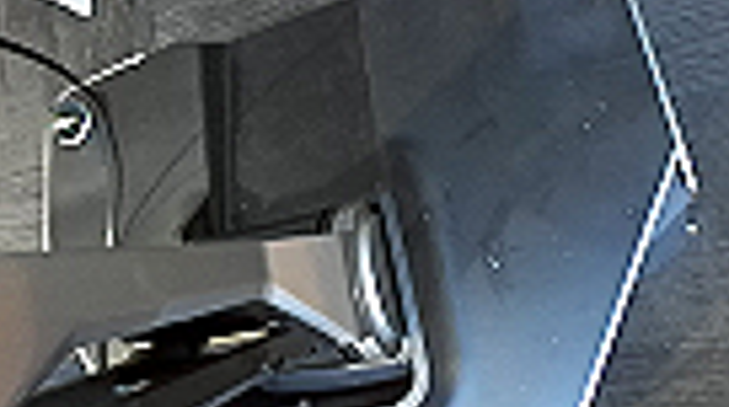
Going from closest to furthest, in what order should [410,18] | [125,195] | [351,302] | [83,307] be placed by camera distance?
[83,307] < [351,302] < [410,18] < [125,195]

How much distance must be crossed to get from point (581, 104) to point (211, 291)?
32.0cm

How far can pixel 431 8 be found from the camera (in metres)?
0.436

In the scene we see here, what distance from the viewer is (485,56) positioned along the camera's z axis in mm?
410

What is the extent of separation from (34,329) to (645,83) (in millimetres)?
411

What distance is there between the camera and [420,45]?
1.423 ft

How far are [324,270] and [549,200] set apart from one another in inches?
7.70

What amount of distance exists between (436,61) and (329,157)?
0.460ft

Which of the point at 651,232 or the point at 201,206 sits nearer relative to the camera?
the point at 651,232

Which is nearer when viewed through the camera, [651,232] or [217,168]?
[651,232]

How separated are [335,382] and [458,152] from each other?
0.803 feet

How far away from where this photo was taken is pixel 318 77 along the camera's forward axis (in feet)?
1.661

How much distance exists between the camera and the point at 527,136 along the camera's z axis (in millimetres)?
387

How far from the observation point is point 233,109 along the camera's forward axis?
1.762 feet

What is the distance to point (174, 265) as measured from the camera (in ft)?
0.636

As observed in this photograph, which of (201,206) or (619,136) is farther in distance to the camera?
(201,206)

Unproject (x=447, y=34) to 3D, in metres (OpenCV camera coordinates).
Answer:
(0.076, -0.154, 0.426)

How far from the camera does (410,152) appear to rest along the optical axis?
1.376 feet

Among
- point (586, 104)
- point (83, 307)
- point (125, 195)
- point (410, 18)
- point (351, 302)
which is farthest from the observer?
point (125, 195)

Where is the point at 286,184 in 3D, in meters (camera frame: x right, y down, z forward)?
(-0.079, -0.019, 0.485)

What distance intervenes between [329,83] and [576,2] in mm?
246

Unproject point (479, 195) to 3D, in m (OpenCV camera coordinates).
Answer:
(0.098, -0.007, 0.392)

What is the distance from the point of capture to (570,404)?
0.342 metres
